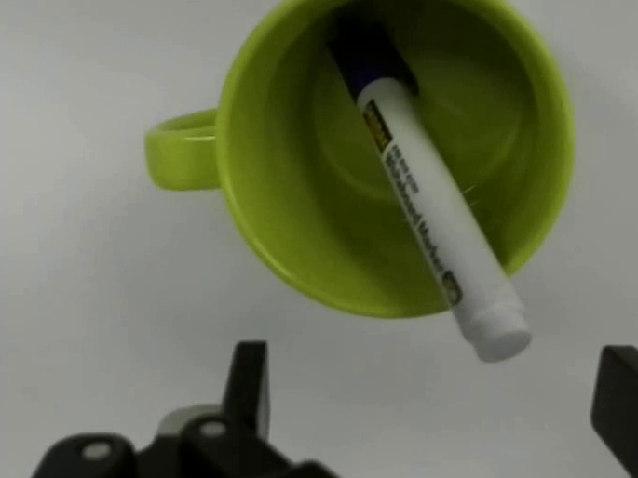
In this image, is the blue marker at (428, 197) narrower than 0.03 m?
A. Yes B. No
A
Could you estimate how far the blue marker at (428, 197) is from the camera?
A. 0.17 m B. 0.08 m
A
